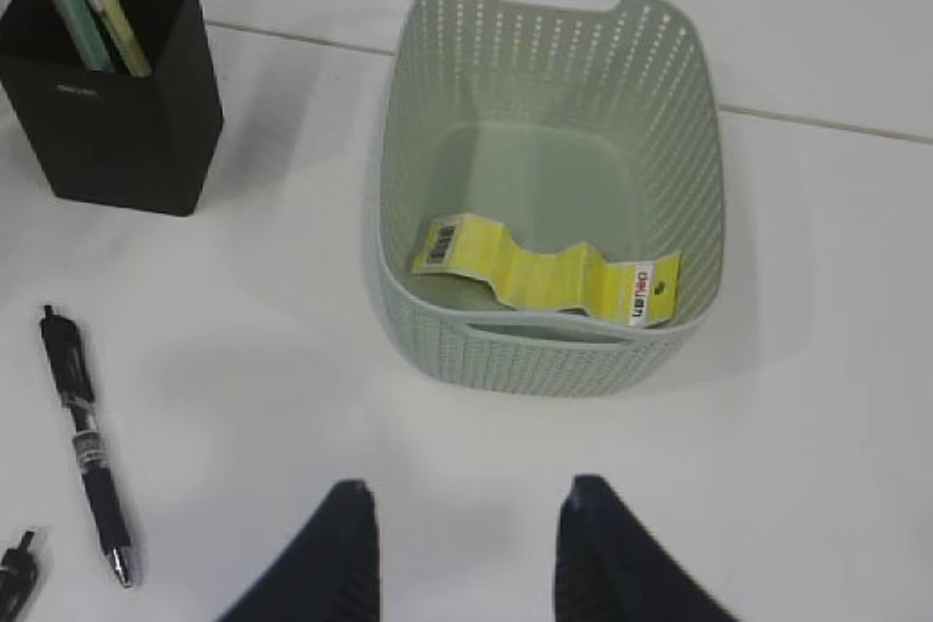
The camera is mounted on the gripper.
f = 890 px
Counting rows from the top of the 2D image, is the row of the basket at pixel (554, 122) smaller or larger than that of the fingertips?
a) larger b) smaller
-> b
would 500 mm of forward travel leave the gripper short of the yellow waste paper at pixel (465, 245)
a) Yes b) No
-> b
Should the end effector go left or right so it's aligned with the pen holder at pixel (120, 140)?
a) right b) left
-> b
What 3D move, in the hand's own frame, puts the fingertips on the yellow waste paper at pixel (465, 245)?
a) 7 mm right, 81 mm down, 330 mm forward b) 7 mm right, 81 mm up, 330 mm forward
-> a
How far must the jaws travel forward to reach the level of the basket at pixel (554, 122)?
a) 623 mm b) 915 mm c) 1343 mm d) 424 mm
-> d
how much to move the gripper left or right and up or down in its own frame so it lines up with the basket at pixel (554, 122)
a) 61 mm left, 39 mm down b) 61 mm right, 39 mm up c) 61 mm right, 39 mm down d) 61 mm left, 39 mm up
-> c
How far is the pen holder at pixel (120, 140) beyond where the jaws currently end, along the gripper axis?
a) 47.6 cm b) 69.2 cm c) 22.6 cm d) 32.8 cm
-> d
